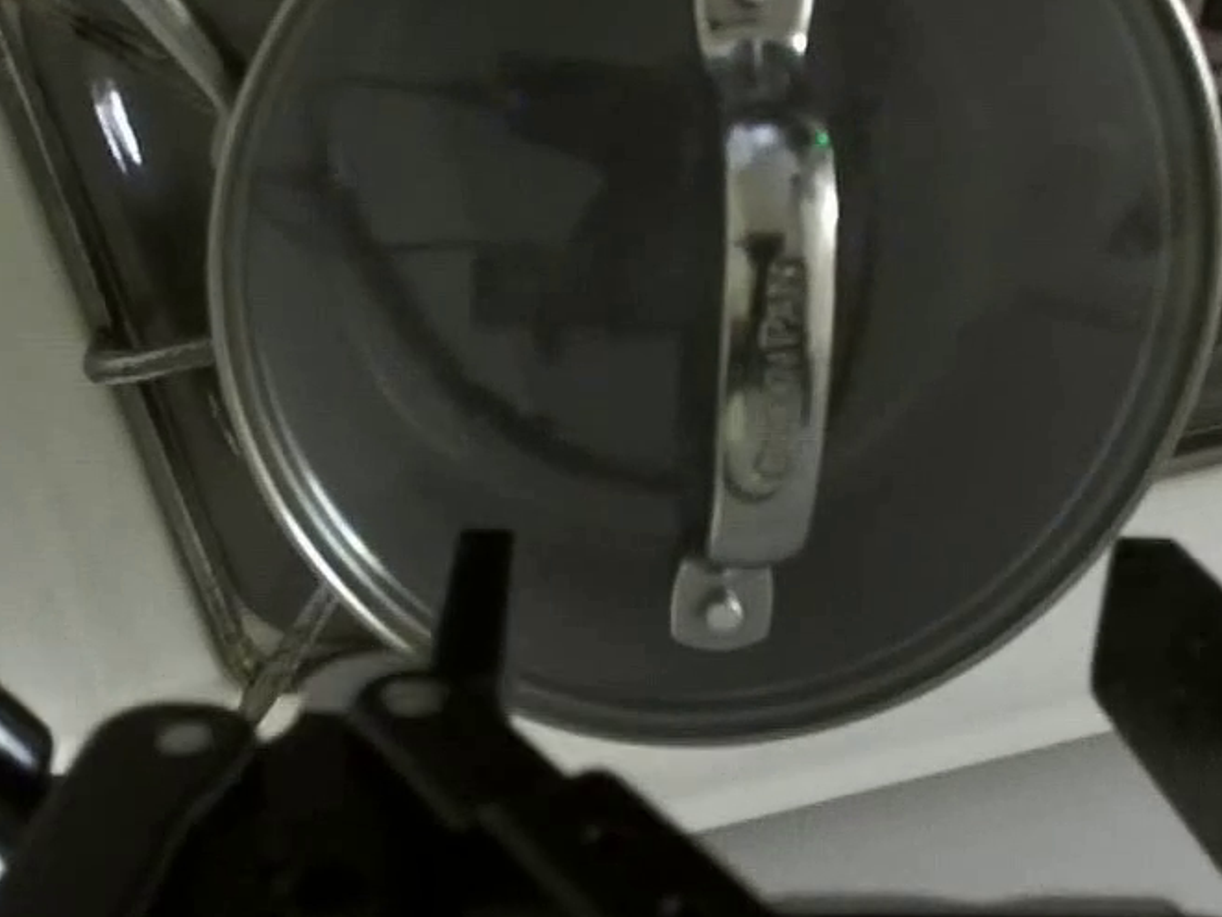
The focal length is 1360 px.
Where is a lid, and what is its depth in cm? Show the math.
Pixel: (635, 207)
Endpoints: (213, 264), (1221, 264)
Apparent size = 1221 - 213 = 1008 px
Real size ≈ 17.2 cm
Distance = focal length · real size / apparent size = 1360 · 17.2 / 1008 = 23.2 cm
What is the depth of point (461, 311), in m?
0.236
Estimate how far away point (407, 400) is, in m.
0.241
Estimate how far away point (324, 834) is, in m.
0.114
